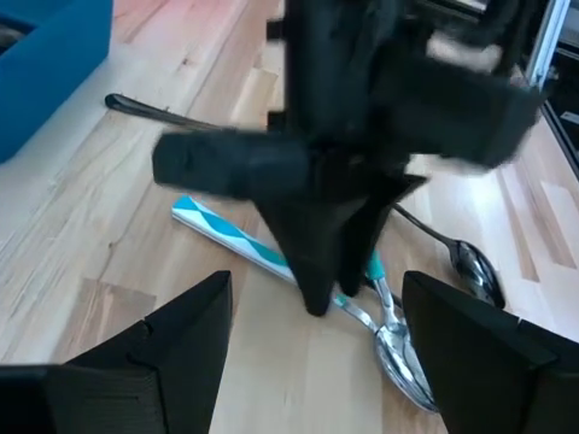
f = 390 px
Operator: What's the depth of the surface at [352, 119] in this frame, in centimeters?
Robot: 15.4
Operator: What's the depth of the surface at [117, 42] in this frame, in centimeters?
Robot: 35.1
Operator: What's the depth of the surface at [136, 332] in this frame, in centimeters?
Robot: 6.9
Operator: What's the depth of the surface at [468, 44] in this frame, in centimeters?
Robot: 15.0
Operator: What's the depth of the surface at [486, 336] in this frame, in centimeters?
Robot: 7.0
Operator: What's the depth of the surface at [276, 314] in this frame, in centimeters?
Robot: 22.4
